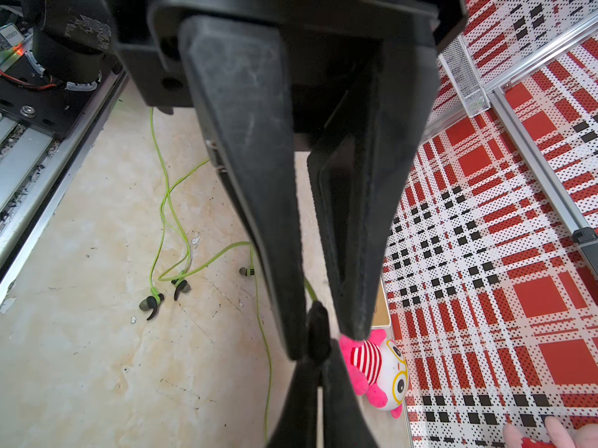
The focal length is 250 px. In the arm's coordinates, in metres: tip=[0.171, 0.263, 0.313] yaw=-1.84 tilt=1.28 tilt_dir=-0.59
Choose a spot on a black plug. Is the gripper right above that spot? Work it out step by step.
Black plug: pixel (317, 324)
Spot straight below the gripper: (103, 405)
Error right in the image ≈ -0.010 m, ignoring height (the point only appears right of the landing spot because of the viewpoint)
Error up in the image ≈ 0.010 m
Image right, in the arm's axes = (cos(yaw), sin(yaw)) = (cos(-1.84), sin(-1.84)) = (-0.266, -0.964)
Image up, in the arm's axes = (-sin(yaw), cos(yaw)) = (0.964, -0.266)
Move = error right · image right + error up · image up = -0.010 · (-0.266, -0.964) + 0.010 · (0.964, -0.266) = (0.012, 0.007) m
Target = tip + move = (0.171, 0.263) + (0.012, 0.007) = (0.183, 0.270) m
Length of the move = √(0.012² + 0.007²) = 0.014 m
Lined up (within 0.02 m)? 0.014 < 0.02, so yes
